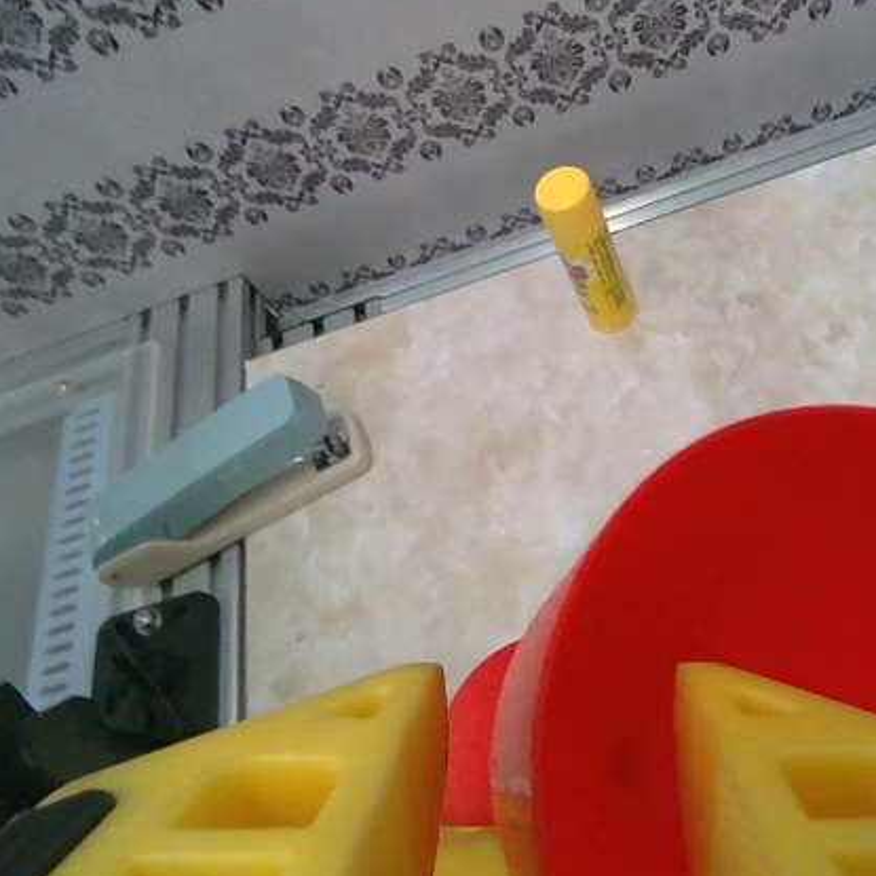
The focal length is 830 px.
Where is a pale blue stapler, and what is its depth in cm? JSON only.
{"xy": [218, 478], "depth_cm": 41.3}
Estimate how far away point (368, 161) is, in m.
0.500
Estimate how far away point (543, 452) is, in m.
0.428
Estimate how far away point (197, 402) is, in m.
0.517
